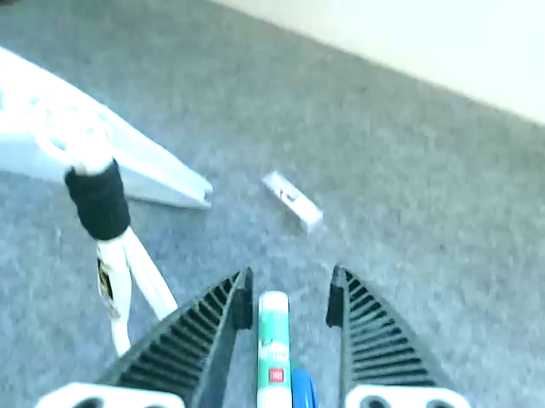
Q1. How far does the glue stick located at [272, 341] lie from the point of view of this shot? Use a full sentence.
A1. In this image, the depth of the glue stick located at [272, 341] is roughly 229 millimetres.

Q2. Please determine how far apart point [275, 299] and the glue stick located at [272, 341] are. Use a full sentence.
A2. The glue stick located at [272, 341] lies at a distance from point [275, 299] of about 27 millimetres.

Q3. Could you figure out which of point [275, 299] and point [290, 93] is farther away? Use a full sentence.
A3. Of the pair point [275, 299] and point [290, 93], the one farther out is point [290, 93].

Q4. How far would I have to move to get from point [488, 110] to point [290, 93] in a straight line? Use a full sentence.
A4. Between point [488, 110] and point [290, 93], the distance is 211 millimetres.

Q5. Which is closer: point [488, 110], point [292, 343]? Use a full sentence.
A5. Of point [292, 343] and point [488, 110], the one nearer the lens is point [292, 343].

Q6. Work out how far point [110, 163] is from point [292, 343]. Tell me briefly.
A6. Straight-line distance, point [110, 163] to point [292, 343]: 164 millimetres.

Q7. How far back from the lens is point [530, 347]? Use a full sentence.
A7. The camera sees point [530, 347] at a depth of 249 millimetres.

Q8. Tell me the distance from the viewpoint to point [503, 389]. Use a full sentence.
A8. The photo places point [503, 389] at a depth of 232 millimetres.

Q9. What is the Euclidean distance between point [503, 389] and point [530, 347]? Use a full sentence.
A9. The distance separating point [503, 389] and point [530, 347] is roughly 38 millimetres.

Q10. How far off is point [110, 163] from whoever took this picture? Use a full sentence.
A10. The estimated depth of point [110, 163] from the camera is 138 millimetres.

